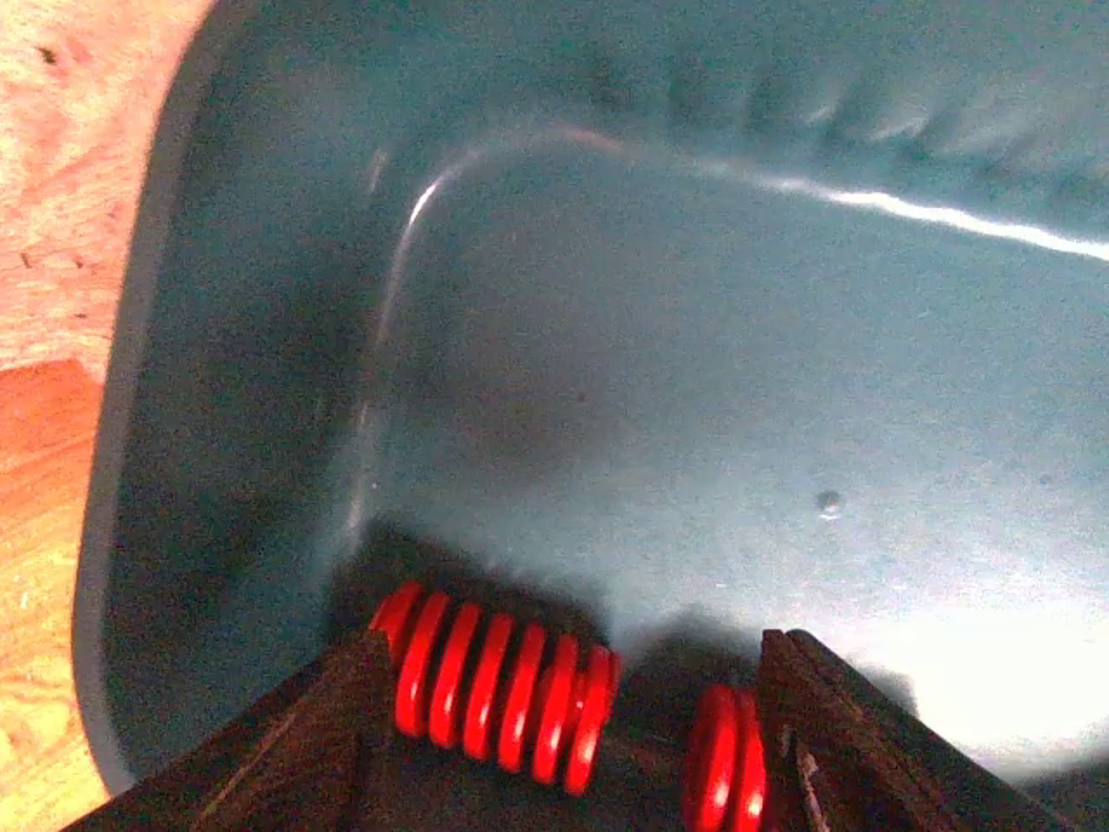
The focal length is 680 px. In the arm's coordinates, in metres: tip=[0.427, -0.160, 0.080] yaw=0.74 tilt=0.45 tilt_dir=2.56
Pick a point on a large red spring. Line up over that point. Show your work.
Large red spring: pixel (522, 701)
Where the gripper would land: (605, 566)
Offset right in the image: about -0.013 m
Offset up in the image: about -0.020 m
Image right, in the arm's axes = (cos(yaw), sin(yaw)) = (cos(0.74), sin(0.74)) = (0.738, 0.674)
Image up, in the arm's axes = (-sin(yaw), cos(yaw)) = (-0.674, 0.738)
Move = offset right * image right + offset up * image up = -0.013 * (0.738, 0.674) + (-0.020) * (-0.674, 0.738) = (0.004, -0.024) m
Target = tip + move = (0.427, -0.160) + (0.004, -0.024) = (0.431, -0.184) m
Distance to move = sqrt(0.004^2 + (-0.024)^2) = 0.024 m
Already lined up (within 0.02 m)? 0.024 >= 0.02, so no
